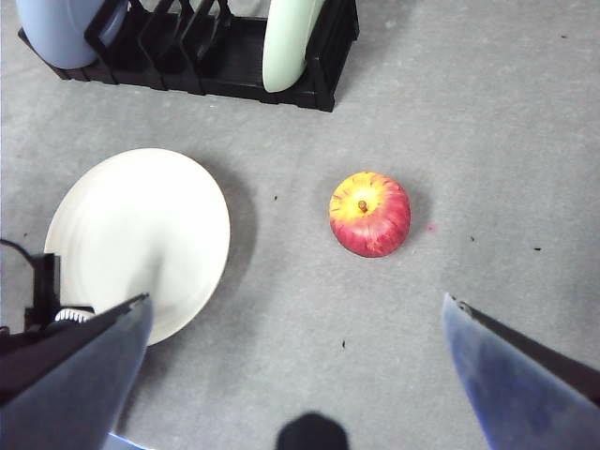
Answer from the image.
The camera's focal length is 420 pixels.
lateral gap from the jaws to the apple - right 5 cm
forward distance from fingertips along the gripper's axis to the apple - 21 cm
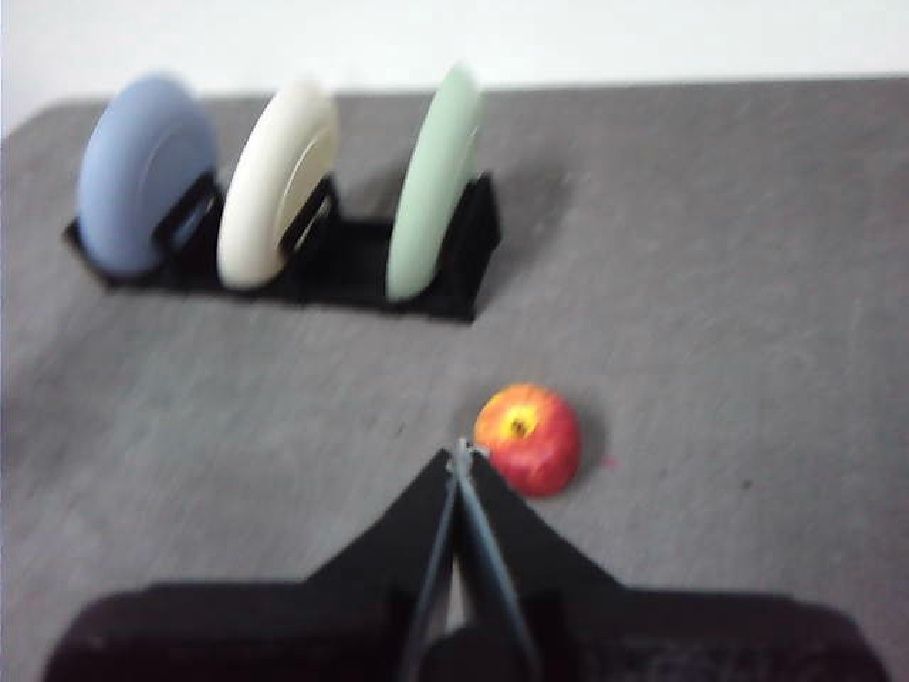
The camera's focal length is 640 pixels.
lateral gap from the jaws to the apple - right 4 cm
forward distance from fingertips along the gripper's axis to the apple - 24 cm
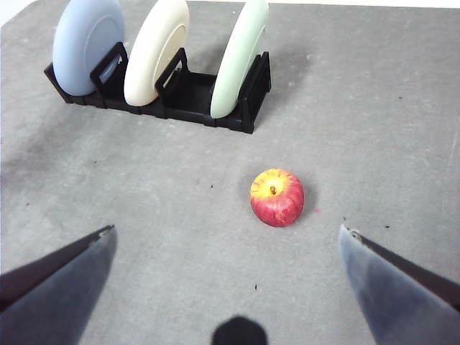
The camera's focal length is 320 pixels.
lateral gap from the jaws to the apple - right 5 cm
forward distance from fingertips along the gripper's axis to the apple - 24 cm
